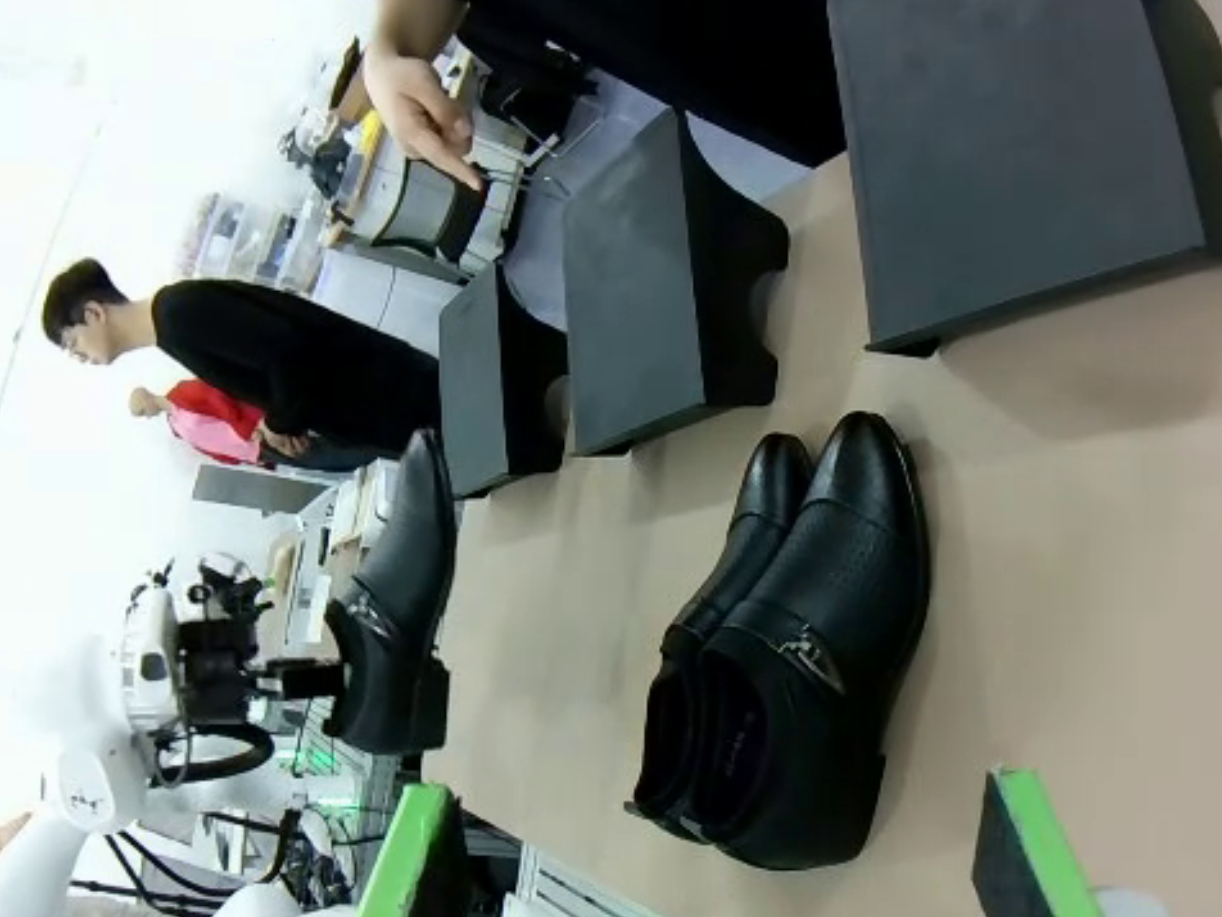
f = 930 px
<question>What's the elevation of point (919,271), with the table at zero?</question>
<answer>It's 69 mm up.</answer>
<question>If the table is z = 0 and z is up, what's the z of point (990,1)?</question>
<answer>Its height is 105 mm.</answer>
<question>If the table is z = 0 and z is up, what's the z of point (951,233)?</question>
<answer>It's 74 mm up.</answer>
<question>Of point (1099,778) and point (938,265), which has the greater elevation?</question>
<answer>Point (938,265) is higher.</answer>
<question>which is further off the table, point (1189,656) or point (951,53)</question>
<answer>Point (951,53) is higher.</answer>
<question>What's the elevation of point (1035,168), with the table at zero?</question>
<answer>Its height is 78 mm.</answer>
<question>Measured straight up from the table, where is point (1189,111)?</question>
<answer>It's 62 mm up.</answer>
